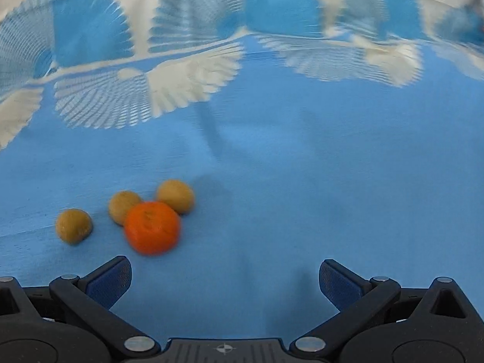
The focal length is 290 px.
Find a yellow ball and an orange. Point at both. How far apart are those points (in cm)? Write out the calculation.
Yellow ball: pixel (124, 200), depth ≈ 19.8 cm
Orange: pixel (152, 226), depth ≈ 17.6 cm
Gap across the image ≈ 3.1 cm
Depth gap = 19.8 − 17.6 = 2.2 cm
Total distance = √(gap across the image² + depth gap²) = √(3.1² + 2.2²) = 3.8 cm
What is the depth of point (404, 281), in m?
0.148
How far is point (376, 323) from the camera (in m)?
0.068
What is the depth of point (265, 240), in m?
0.179
